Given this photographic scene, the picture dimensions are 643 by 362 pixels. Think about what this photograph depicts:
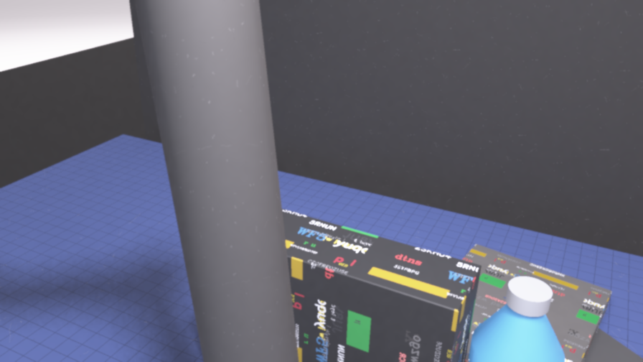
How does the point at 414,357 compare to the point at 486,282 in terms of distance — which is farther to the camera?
the point at 486,282

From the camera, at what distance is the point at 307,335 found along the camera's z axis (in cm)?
46.0

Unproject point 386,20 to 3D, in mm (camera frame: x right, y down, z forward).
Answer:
(100, -247, 886)

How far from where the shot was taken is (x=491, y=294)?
0.657m

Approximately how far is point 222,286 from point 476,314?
1.418ft

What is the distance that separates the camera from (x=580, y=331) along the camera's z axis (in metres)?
0.602

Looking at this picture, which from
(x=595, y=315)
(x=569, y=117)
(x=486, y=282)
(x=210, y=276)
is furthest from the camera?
(x=569, y=117)

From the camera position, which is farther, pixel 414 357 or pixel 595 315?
pixel 595 315

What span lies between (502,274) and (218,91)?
0.553 m

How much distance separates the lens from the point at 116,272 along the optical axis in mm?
721

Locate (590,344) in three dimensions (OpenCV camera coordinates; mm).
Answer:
(283, 172, 605)

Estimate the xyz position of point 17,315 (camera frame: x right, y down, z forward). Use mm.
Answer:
(-340, 150, 643)

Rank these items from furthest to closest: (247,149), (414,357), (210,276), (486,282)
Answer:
(486,282), (414,357), (210,276), (247,149)

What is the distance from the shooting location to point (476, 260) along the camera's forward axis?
0.718m

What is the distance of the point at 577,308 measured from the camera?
2.089ft

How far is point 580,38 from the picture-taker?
0.775 meters

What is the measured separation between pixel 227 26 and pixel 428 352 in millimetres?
284

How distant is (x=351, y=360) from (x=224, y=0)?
1.036ft

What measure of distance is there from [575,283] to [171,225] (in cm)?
53.9

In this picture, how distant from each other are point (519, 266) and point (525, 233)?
5.20 inches

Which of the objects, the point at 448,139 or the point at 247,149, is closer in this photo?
the point at 247,149

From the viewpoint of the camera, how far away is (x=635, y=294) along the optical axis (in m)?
0.703

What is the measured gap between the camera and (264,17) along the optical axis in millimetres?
979
